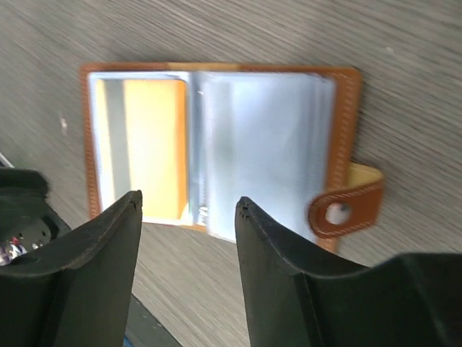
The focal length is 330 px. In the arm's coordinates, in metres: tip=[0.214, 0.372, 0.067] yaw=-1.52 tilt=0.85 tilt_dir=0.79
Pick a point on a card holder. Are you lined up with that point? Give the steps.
Card holder: pixel (349, 190)
Going straight down, the gripper lands at: (232, 178)
Gap right in the image ~ 0.061 m
Gap up in the image ~ 0.011 m (measured in the arm's xy plane; from this camera angle, the point appears below the landing spot)
Image right, in the arm's axes = (cos(yaw), sin(yaw)) = (cos(-1.52), sin(-1.52)) = (0.051, -0.999)
Image up, in the arm's axes = (-sin(yaw), cos(yaw)) = (0.999, 0.051)
Move = gap right * image right + gap up * image up = 0.061 * (0.051, -0.999) + 0.011 * (0.999, 0.051) = (0.014, -0.060) m
Goal = tip + move = (0.214, 0.372) + (0.014, -0.060) = (0.228, 0.312) m
Distance to move = sqrt(0.014**2 + (-0.060)**2) = 0.062 m
Lined up (within 0.02 m)? 0.062 >= 0.02, so no
